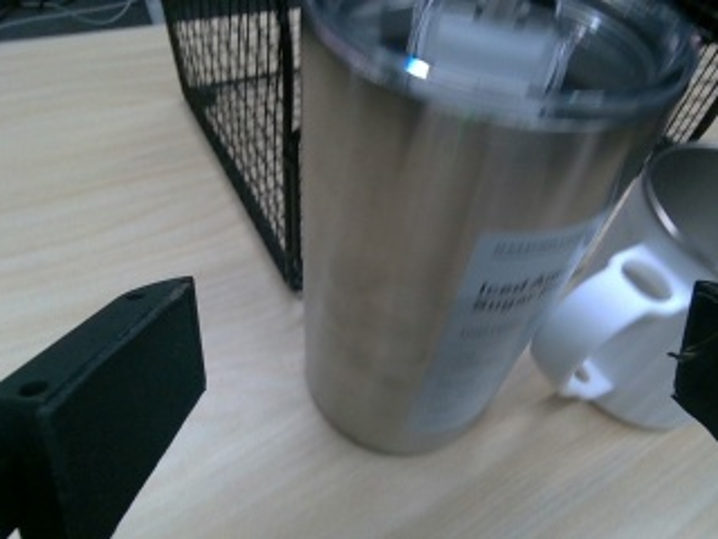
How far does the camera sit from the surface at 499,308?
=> around 12.9 cm
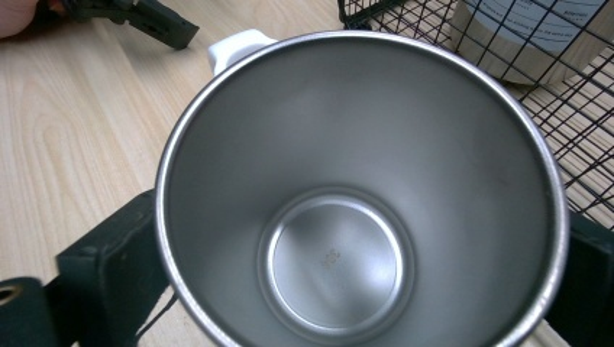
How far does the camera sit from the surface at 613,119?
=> around 19.0 cm
